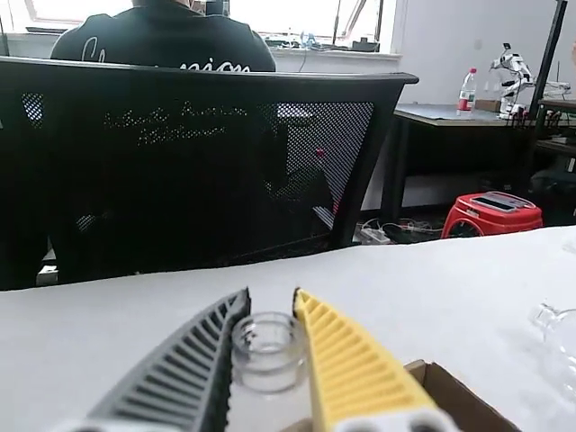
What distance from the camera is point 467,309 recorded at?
1.090 feet

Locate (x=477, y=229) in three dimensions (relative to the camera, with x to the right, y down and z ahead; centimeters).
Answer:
(72.2, 4.3, 156.2)

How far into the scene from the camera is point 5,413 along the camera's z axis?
24.0 cm

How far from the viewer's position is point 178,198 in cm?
52.4

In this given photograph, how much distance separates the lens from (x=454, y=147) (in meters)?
2.246

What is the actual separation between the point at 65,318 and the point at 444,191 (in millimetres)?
2334

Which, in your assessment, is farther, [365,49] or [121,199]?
[365,49]

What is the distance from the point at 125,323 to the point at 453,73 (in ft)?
8.332

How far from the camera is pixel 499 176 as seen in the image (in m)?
2.329

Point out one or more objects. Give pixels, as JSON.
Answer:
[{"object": "uncapped clear bottle", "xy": [268, 353]}, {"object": "black mesh chair", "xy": [198, 152]}]

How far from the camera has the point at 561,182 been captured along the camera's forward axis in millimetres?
1547

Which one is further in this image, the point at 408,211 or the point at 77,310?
the point at 408,211

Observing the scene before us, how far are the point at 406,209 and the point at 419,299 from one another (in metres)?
2.103

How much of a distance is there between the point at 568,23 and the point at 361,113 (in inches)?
92.96

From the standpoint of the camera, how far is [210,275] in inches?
15.27

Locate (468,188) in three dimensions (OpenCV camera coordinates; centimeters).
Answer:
(106.0, -17.3, 240.7)

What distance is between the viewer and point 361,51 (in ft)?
7.550

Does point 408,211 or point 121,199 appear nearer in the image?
point 121,199
